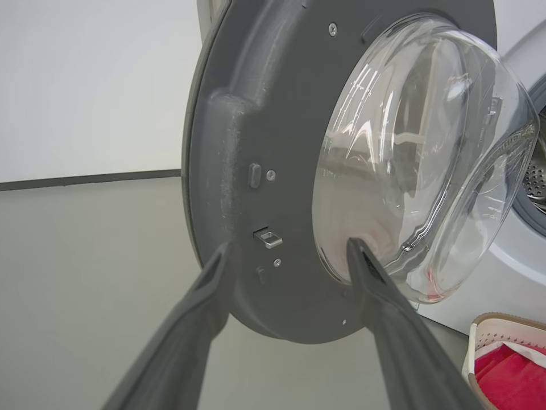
depth at point (327, 287): 267mm
camera-nearest of point (320, 291) and point (415, 113): point (415, 113)
Euclidean point (109, 340)–point (320, 291): 487mm
point (296, 275)-to-point (511, 213) depth gap: 220mm
distance camera to point (533, 44): 345mm
distance camera to point (109, 340): 551mm
